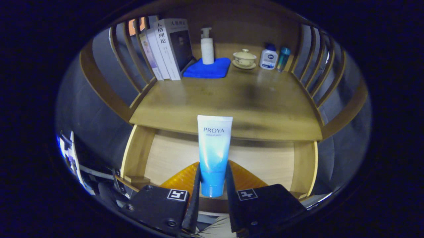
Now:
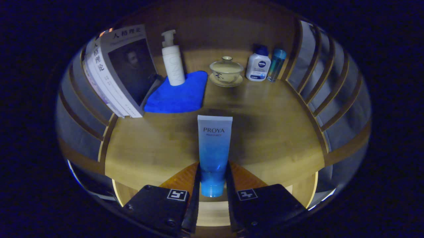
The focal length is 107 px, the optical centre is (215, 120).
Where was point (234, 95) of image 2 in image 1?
[248, 74]
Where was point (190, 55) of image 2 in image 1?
[219, 46]
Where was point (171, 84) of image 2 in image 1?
[204, 63]
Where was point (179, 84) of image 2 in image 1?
[209, 63]
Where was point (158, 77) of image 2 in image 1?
[193, 58]
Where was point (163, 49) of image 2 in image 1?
[202, 39]
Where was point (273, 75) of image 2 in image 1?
[281, 67]
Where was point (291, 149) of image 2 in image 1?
[286, 110]
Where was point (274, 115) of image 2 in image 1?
[275, 89]
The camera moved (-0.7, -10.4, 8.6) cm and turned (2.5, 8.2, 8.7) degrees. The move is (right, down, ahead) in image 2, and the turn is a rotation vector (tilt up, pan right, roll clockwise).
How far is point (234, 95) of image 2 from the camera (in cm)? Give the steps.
In image 1: (248, 74)
Lens distortion: too large to triangulate
Depth by eye ≈ 24.0 cm
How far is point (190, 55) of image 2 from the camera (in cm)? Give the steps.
In image 1: (219, 46)
Lens distortion: too large to triangulate
Depth by eye ≈ 22.1 cm
